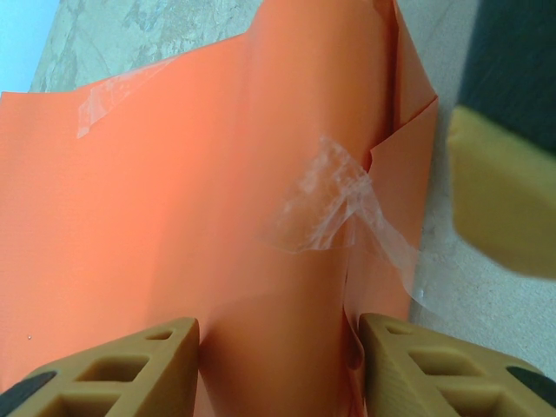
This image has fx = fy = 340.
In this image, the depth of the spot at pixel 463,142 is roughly 1.8 inches.
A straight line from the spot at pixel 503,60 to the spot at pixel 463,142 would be 0.4 inches long.
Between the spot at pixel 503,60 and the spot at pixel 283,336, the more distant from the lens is the spot at pixel 283,336.
